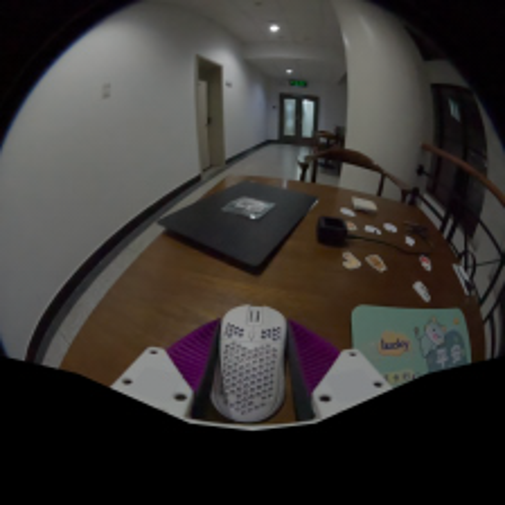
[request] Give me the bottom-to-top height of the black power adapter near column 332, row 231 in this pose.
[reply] 1.2 inches.
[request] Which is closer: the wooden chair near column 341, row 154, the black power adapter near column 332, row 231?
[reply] The black power adapter.
